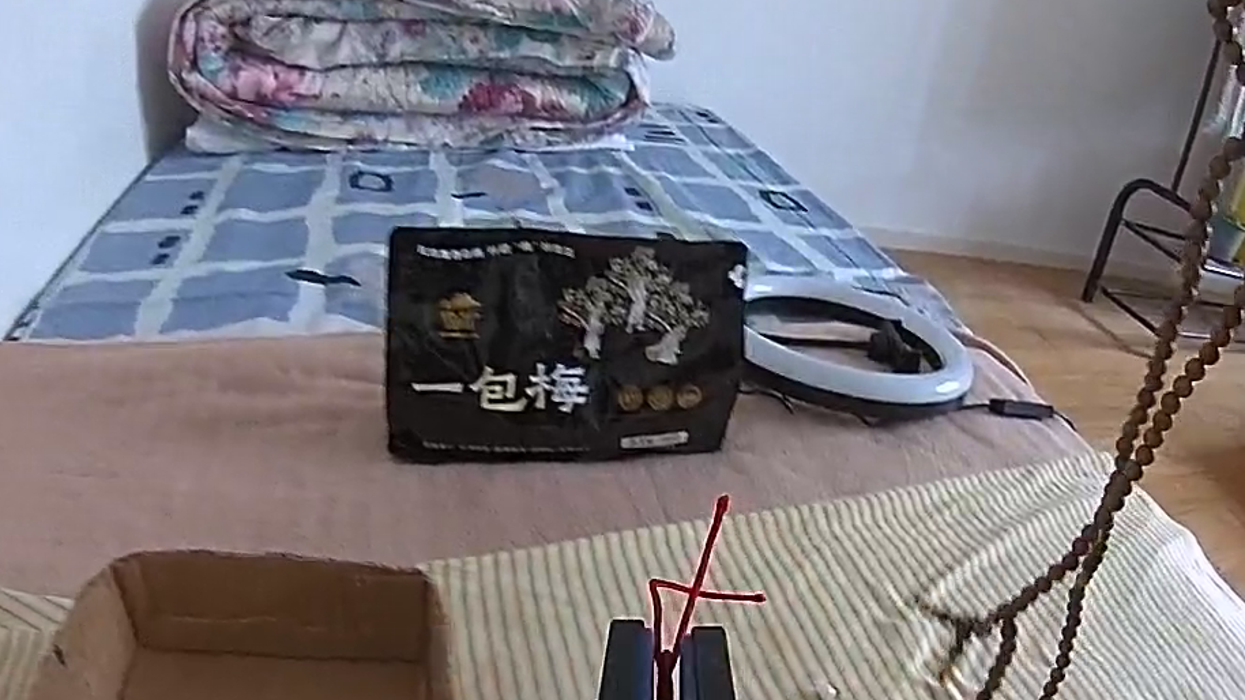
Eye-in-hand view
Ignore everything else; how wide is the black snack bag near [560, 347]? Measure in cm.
14.9
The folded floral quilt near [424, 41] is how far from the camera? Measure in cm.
107.4
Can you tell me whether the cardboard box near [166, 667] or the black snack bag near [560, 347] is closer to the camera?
cardboard box
